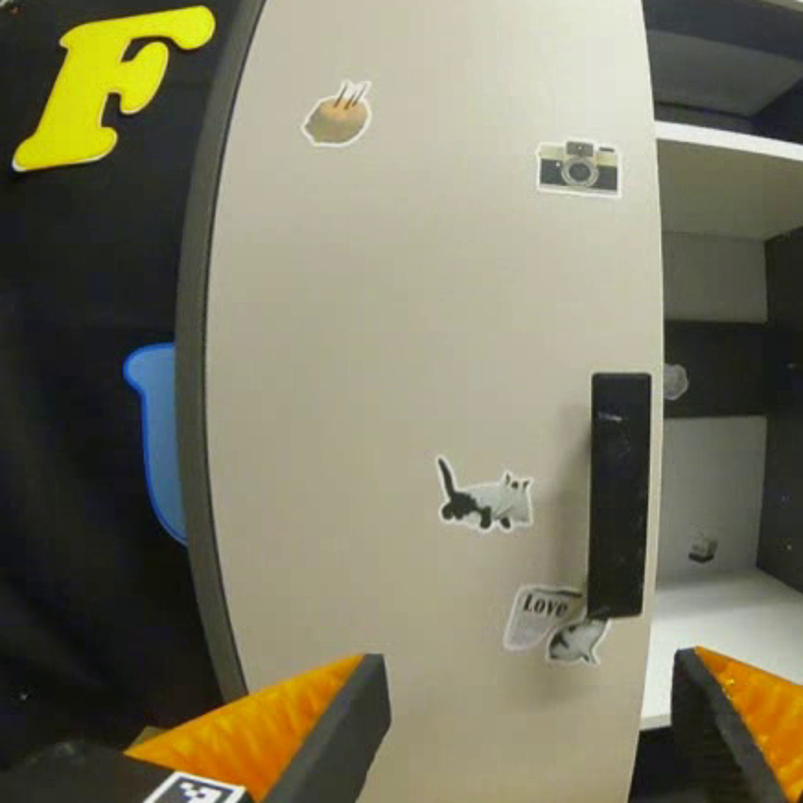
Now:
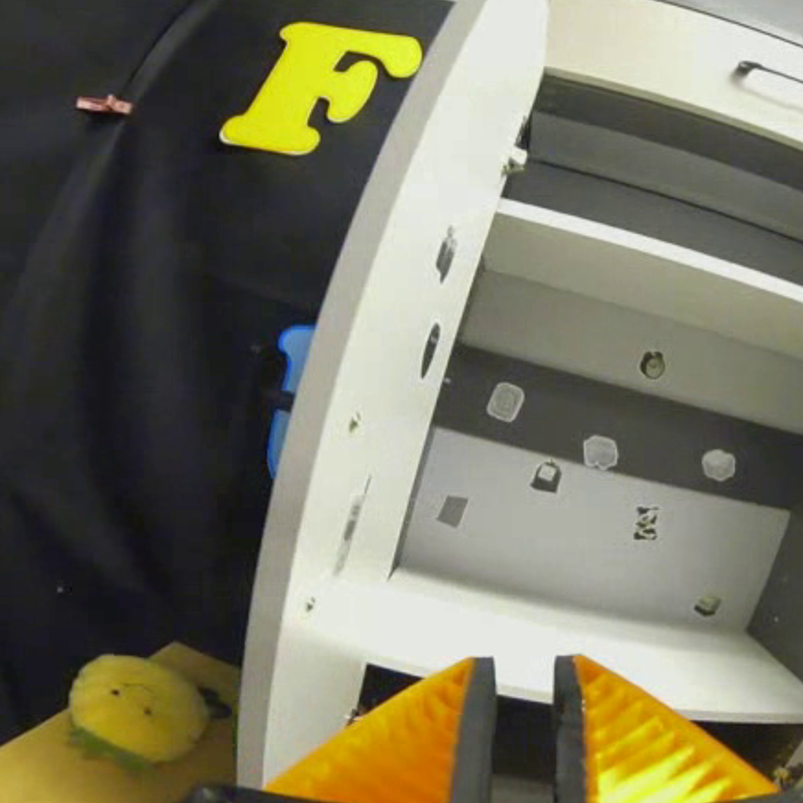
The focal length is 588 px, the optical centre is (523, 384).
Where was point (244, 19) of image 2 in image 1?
[23, 40]
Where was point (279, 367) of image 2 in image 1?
[134, 400]
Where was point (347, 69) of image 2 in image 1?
[135, 56]
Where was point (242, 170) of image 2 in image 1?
[44, 194]
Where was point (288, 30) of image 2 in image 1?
[68, 36]
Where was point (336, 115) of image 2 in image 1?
[130, 106]
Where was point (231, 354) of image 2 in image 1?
[79, 401]
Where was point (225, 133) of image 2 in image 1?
[18, 161]
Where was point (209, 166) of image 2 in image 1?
[10, 201]
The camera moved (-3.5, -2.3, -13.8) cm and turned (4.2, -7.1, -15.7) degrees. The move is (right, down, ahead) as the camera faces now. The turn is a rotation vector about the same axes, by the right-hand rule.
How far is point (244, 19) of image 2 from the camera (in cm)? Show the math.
Match in image 1: (23, 40)
Lens distortion: too large to triangulate
Depth ≈ 80.3 cm
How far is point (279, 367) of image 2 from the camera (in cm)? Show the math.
Match in image 1: (134, 400)
Lens distortion: too large to triangulate
Depth ≈ 79.4 cm
